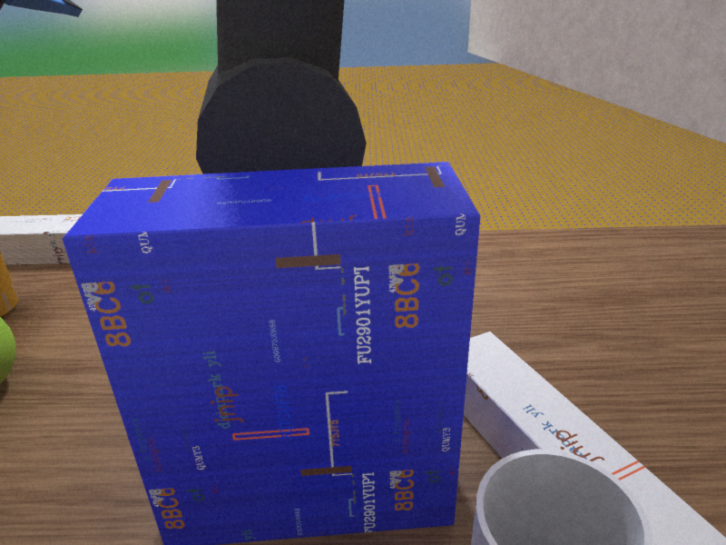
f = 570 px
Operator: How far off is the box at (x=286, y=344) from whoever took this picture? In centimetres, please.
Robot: Looks like 25.3 cm.
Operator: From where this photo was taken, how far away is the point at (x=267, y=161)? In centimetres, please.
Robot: It's roughly 33.5 cm from the lens.
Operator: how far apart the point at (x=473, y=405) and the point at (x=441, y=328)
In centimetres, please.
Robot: It's about 15.1 cm.
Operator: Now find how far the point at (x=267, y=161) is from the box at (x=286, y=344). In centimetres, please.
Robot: Somewhere around 12.9 cm.
